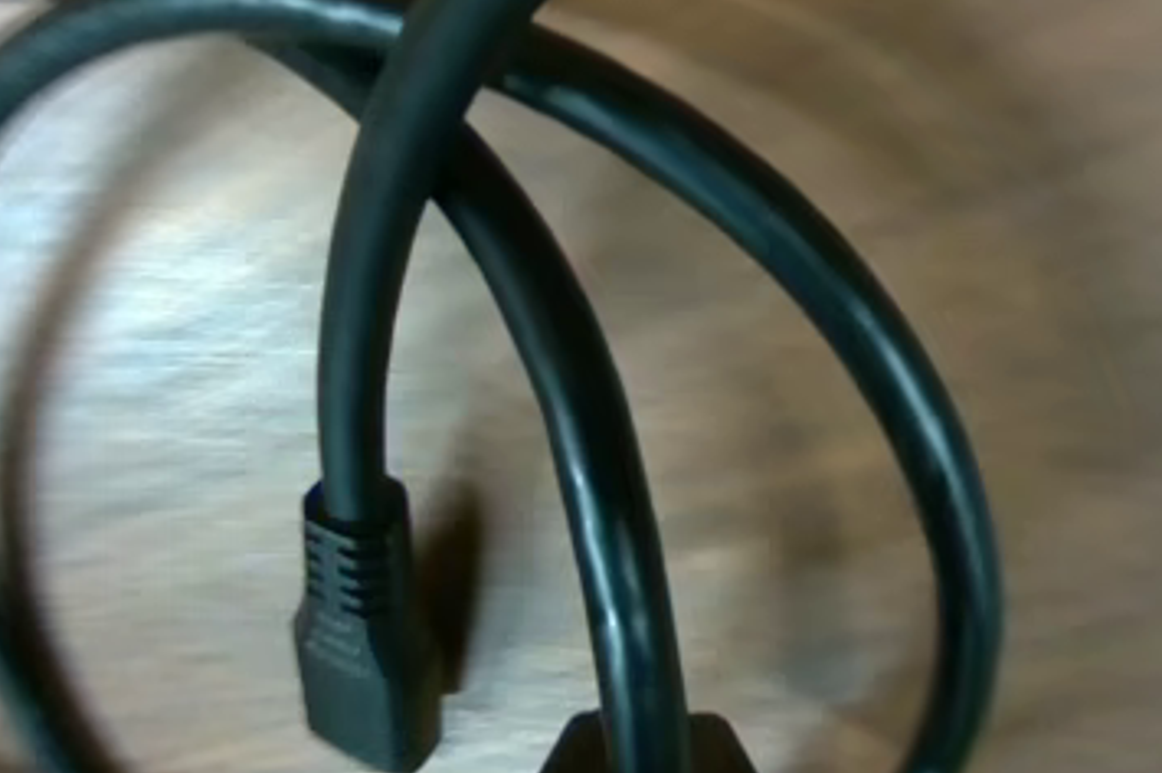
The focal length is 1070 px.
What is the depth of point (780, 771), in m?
0.118
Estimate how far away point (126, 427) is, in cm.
12.3
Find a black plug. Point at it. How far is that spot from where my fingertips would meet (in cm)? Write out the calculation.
Where the fingertips would meet: at (651, 764), depth ≈ 9.5 cm
Black plug: at (361, 637), depth ≈ 10.7 cm
Ahead = object depth - fingertip depth = 10.7 - 9.5 = 1.2 cm
Right of the fingertips ≈ -2.9 cm
Down from the fingertips ≈ -0.8 cm
Distance = √(ahead² + right² + down²) = √(1.2² + (-2.9)² + (-0.8)²) = 3.2 cm
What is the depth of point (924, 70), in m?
0.095
